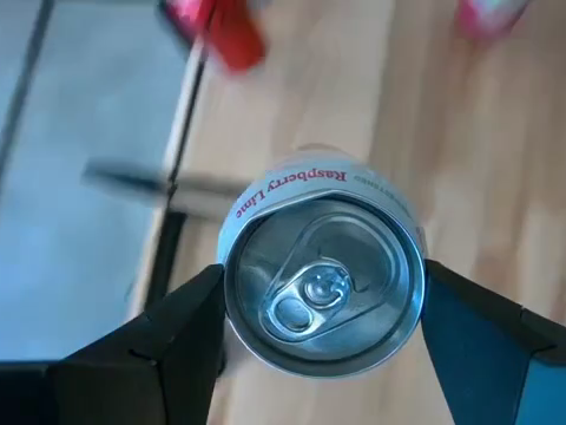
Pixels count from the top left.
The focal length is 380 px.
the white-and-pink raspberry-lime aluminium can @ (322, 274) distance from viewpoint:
0.10 meters
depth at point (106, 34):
1.63 meters
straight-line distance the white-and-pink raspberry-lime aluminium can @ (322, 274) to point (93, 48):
1.88 meters
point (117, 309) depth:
1.40 meters
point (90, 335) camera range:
1.41 meters
